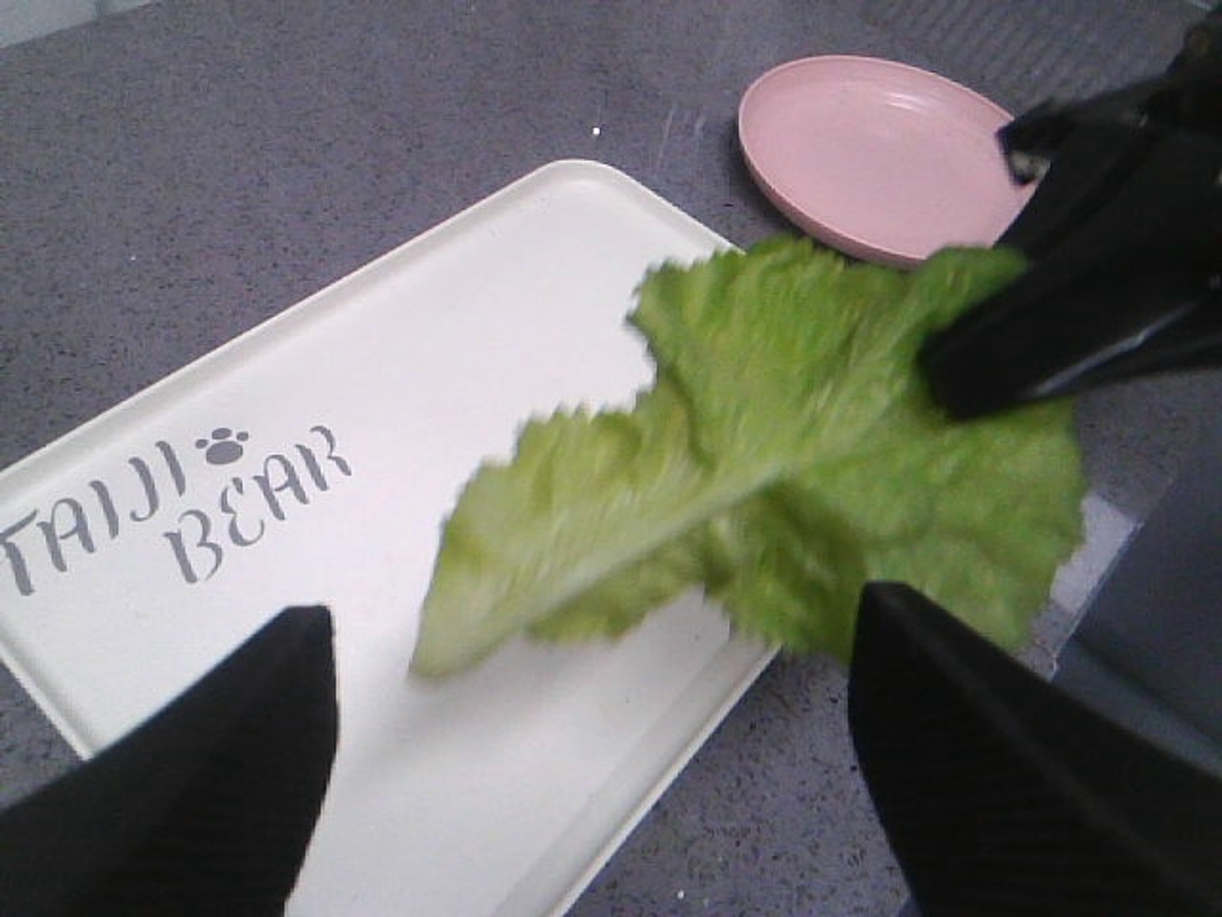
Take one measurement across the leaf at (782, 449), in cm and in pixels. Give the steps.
Real span ~ 12.7 cm
Edge pixels: (509, 459), (1076, 440)
Span in pixels = sqrt((1076 - 509)**2 + (459 - 440)**2) = 567 px
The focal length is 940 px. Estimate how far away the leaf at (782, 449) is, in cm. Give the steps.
Depth = focal length * real span / span in pixels = 940 * 12.7 / 567 = 21.1 cm
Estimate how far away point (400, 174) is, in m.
0.54
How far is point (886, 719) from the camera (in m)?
0.11
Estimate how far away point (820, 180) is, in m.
0.57
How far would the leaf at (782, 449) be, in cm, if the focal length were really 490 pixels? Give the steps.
Depth = focal length * real span / span in pixels = 490 * 12.7 / 567 = 11.0 cm
